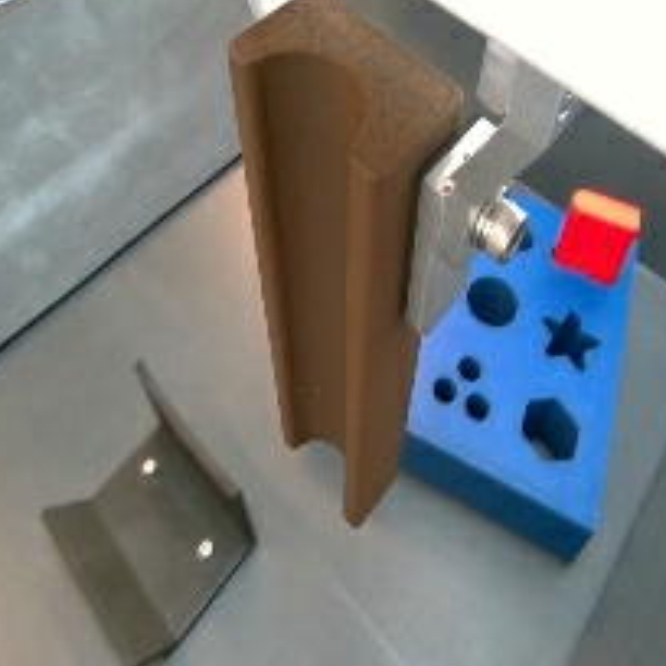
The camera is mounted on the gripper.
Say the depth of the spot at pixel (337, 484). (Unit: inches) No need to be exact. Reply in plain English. Measured from the camera, the spot at pixel (337, 484) is 17 inches away.
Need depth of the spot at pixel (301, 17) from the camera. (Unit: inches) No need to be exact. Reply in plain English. The depth of the spot at pixel (301, 17) is 5 inches.
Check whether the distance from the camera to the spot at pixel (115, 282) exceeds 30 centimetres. yep
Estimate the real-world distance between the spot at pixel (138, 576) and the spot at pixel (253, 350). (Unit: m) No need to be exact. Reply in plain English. The spot at pixel (253, 350) lies at a distance from the spot at pixel (138, 576) of about 0.18 metres.
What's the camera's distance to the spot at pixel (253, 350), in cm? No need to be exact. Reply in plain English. The estimated depth of the spot at pixel (253, 350) from the camera is 48 centimetres.
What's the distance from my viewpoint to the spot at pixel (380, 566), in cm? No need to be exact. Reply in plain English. The spot at pixel (380, 566) sits 39 centimetres from the camera.
